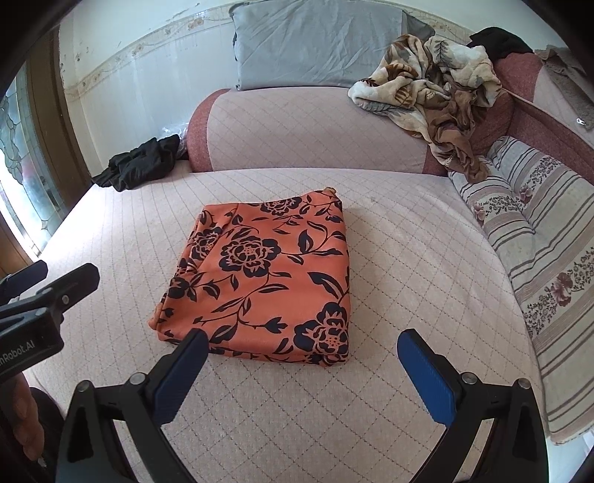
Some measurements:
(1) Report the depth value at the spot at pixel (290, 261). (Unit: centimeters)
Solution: 28.6 centimeters.
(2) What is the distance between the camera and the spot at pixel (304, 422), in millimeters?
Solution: 213 millimeters.
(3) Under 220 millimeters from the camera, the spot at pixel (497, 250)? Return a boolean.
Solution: False
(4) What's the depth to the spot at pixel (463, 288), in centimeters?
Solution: 32.1 centimeters.
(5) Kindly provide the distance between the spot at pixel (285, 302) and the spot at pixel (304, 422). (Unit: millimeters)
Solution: 145 millimeters.
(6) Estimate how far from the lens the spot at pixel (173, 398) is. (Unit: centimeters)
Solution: 6.7 centimeters.
